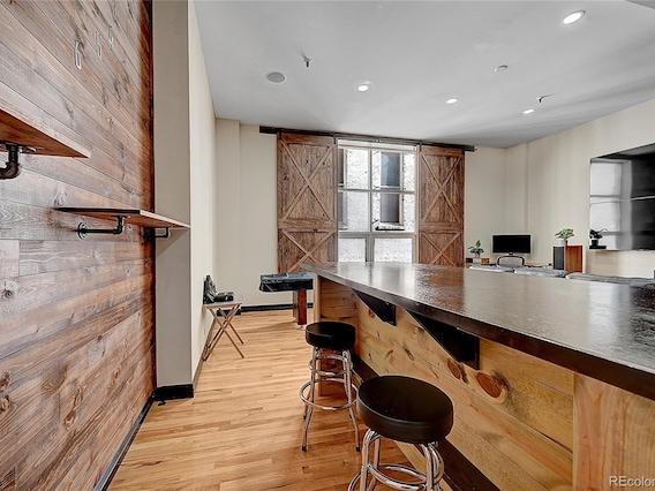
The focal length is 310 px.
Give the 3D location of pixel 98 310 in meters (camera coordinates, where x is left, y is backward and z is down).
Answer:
(1.12, -1.45, 0.32)

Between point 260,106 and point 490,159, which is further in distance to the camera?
point 490,159

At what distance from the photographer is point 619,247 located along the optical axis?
4926 millimetres

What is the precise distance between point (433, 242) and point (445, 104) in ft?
9.18

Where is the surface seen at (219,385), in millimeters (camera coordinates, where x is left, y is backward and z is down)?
(928, -2595, 1199)

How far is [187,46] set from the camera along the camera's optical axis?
241 cm

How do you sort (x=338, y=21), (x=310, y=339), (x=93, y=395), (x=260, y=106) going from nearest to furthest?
(x=93, y=395) → (x=310, y=339) → (x=338, y=21) → (x=260, y=106)

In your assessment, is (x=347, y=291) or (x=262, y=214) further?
(x=262, y=214)

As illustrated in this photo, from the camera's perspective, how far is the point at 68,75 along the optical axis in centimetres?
121

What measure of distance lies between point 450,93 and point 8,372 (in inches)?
201

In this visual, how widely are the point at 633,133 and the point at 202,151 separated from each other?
20.5 ft

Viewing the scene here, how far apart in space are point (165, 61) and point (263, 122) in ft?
9.86

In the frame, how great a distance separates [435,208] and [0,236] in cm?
659

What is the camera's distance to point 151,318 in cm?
229

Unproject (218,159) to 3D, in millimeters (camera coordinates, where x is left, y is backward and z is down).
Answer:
(1835, -5077, -1440)

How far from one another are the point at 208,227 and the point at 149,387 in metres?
2.05

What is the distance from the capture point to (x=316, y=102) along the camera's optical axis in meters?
4.54

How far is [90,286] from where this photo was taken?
1.38 metres

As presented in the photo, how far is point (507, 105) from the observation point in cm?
482

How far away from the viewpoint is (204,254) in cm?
344

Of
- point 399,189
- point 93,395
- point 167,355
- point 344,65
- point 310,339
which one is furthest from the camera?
point 399,189

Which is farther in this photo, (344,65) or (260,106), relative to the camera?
(260,106)

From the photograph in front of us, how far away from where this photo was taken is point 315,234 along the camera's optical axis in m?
5.78
